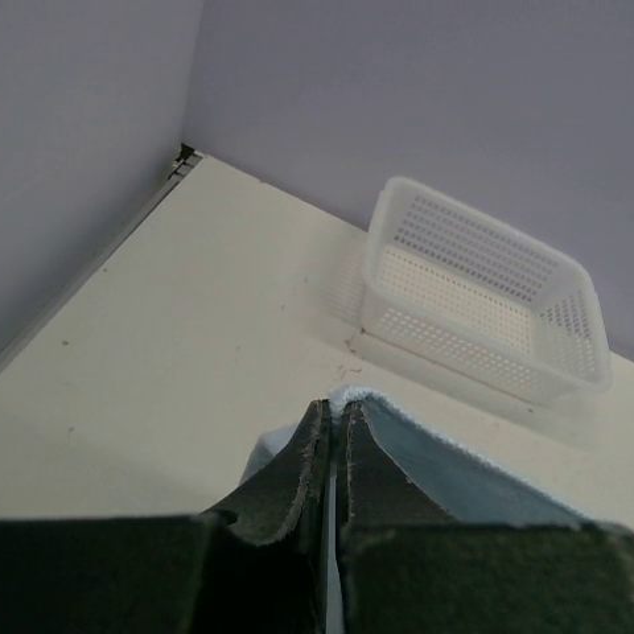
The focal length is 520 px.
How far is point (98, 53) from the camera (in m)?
0.467
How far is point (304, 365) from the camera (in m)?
0.598
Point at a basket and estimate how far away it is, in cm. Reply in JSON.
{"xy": [465, 291], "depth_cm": 80.7}
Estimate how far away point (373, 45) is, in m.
0.637
